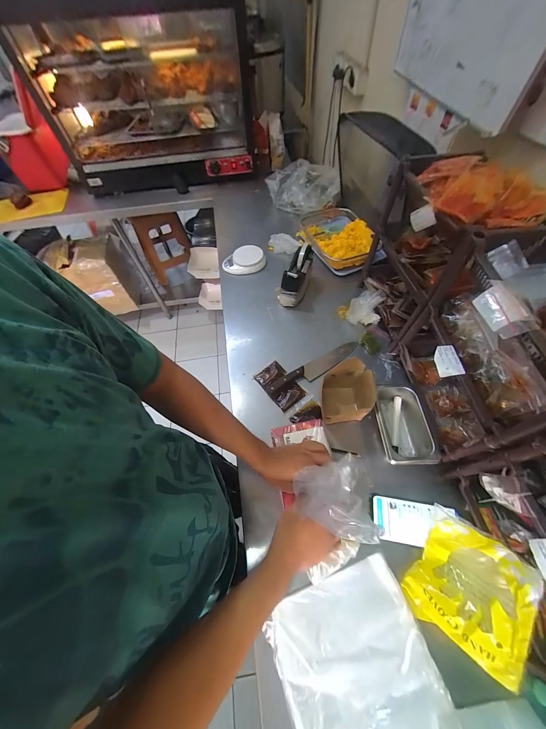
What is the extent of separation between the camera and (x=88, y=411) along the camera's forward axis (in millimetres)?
199

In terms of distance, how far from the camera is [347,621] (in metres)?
0.405

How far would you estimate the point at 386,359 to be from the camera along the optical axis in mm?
672

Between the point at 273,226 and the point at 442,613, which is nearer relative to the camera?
the point at 442,613

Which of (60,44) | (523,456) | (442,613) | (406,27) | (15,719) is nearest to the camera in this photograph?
(15,719)

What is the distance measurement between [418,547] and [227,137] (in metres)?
1.847

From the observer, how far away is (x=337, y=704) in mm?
355

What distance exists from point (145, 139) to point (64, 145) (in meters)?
0.384

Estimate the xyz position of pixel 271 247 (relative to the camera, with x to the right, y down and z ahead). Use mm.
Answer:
(-8, -460, 968)

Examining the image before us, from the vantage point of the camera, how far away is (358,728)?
0.346 m

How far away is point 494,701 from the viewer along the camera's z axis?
360 millimetres

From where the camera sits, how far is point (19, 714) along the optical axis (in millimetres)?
128

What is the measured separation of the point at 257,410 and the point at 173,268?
6.512 ft

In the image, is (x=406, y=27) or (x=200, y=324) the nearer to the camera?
(x=406, y=27)

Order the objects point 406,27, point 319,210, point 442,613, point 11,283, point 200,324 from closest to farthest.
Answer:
1. point 11,283
2. point 442,613
3. point 406,27
4. point 319,210
5. point 200,324

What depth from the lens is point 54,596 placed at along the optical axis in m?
0.152

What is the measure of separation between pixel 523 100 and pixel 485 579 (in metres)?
0.892

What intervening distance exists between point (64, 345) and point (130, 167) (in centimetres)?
172.0

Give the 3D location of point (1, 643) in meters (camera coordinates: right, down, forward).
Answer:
(-0.140, 0.144, 0.127)

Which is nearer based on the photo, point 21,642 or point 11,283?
point 21,642

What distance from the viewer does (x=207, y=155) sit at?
1.336 m

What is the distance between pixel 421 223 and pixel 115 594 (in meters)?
0.700

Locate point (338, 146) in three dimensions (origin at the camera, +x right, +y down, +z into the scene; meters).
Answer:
(0.328, -1.085, 1.228)
